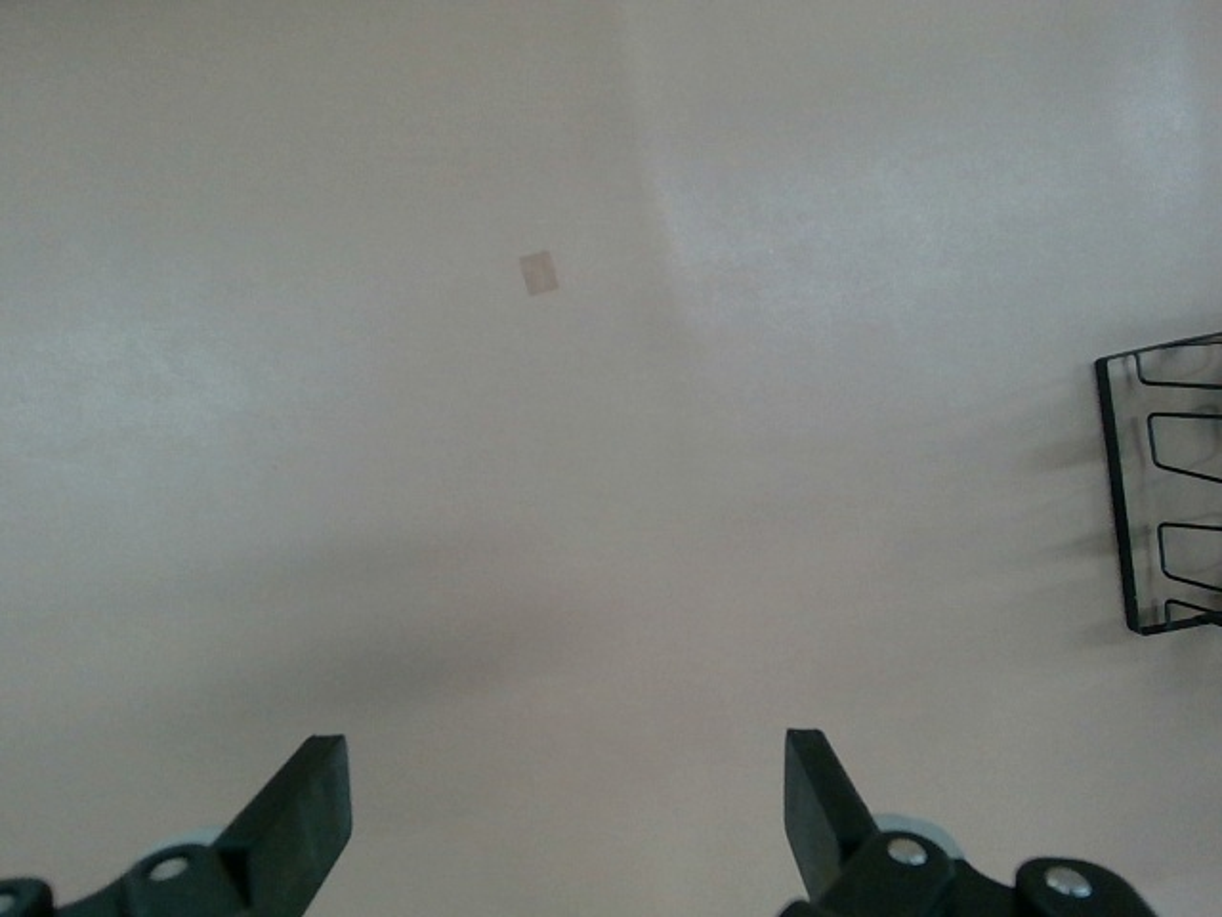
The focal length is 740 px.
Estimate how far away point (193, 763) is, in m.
0.60
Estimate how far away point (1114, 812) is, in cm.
61.3
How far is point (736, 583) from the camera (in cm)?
58.7
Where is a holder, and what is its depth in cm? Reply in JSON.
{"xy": [1165, 488], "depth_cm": 58.2}
